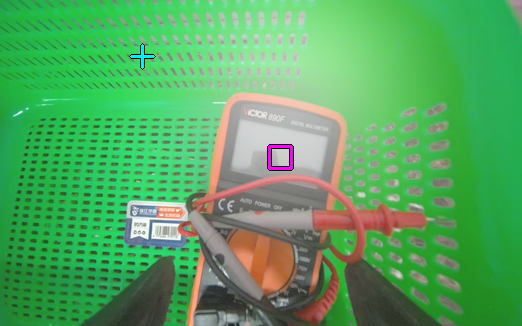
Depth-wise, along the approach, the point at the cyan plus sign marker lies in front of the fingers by 82 millimetres.
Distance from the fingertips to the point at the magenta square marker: 57 millimetres.
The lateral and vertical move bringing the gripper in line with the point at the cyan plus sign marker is 83 millimetres left and 93 millimetres up.
